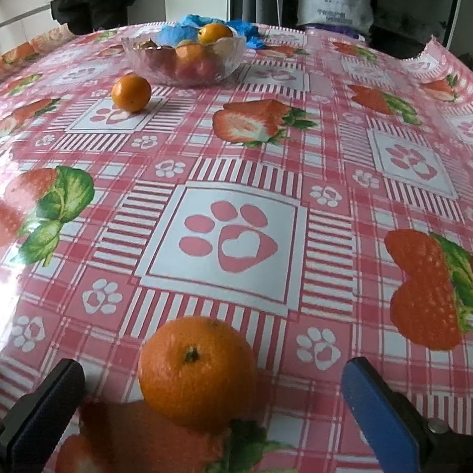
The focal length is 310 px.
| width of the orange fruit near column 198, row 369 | 0.037 meters |
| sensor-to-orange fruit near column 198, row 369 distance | 0.087 meters |
